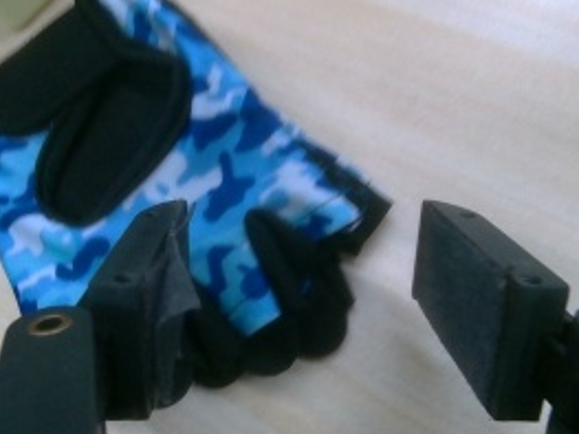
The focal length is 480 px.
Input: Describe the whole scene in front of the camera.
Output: A blue camouflage glove with black trim and short, open fingers lies on a pale, wood-like surface. The black jaws of a gripper reach in from the lower left and right, and the picture is slightly blurry.
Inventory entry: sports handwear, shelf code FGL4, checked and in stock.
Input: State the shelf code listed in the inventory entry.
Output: The shelf code is FGL4.
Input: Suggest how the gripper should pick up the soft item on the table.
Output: Pinch a fold of fabric gently, then lift.
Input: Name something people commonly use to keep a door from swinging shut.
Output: A doorstop.
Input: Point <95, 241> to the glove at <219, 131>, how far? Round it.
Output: 4 centimeters
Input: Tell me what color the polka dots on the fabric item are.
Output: The fabric item has no polka dots; it has a camouflage pattern in blues and white.
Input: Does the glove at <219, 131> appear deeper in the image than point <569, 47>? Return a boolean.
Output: false
